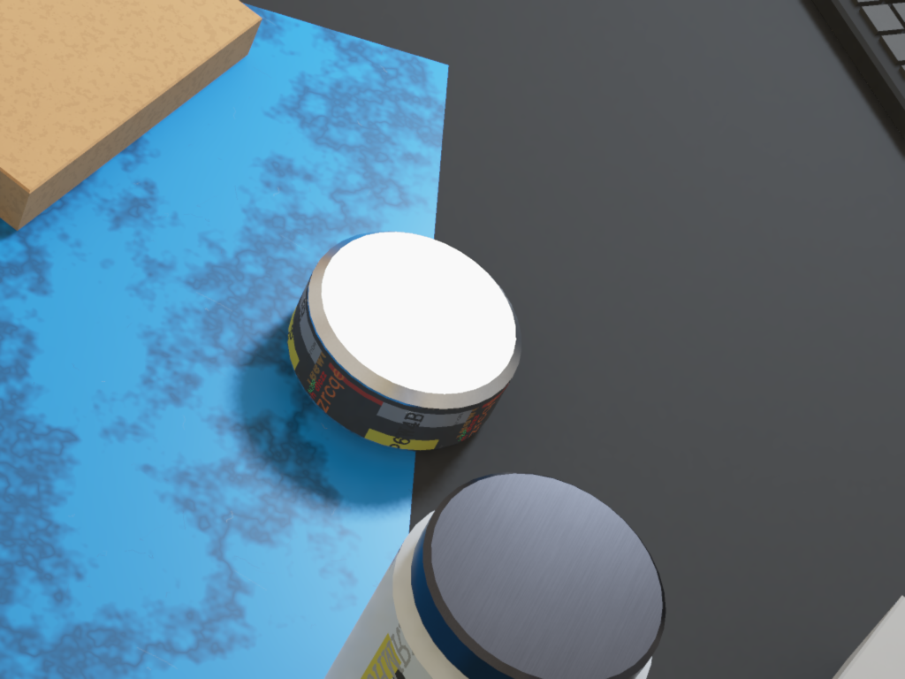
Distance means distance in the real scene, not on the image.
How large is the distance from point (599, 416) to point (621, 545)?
223 millimetres

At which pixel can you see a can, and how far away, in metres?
[403, 340], 0.945 metres

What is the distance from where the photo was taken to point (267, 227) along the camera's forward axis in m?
1.01

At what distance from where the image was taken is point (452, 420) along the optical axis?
94.5cm

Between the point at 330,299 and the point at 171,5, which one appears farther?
the point at 171,5

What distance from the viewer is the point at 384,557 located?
924 mm

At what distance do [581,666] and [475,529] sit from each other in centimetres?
5.3

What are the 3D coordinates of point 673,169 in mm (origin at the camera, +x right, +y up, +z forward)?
(96, 74, 1111)

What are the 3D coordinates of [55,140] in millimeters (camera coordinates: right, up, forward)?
(-150, 75, 965)

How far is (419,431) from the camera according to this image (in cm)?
94.5

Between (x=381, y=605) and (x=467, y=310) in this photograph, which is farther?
(x=467, y=310)

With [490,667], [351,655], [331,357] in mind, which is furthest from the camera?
[331,357]

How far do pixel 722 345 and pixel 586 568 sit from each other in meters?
0.30

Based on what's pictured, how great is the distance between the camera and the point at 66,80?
0.99 m

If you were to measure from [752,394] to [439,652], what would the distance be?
321 millimetres

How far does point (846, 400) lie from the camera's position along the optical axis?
105.8 centimetres

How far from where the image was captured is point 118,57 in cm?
100.3

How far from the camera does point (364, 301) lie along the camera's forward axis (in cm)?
95.1
